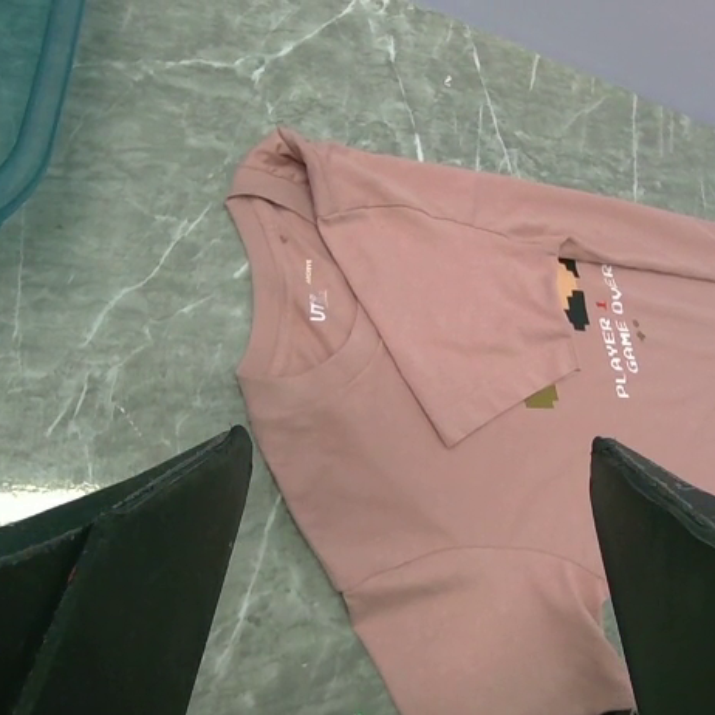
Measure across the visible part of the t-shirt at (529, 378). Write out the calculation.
Real size ~ 45.5 cm
Endpoints: (468, 170), (626, 707)
Size in pixels = sqrt((626 - 468)**2 + (707 - 170)**2) = 560 px
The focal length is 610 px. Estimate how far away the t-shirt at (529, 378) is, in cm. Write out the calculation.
Depth = focal length * real size / size in pixels = 610 * 45.5 / 560 = 49.6 cm
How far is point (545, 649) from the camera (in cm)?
42.8
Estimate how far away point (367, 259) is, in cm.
46.0
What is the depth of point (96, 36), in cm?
42.1
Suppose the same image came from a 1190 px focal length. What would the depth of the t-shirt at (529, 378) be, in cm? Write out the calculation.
Depth = focal length * real size / size in pixels = 1190 * 45.5 / 560 = 96.7 cm
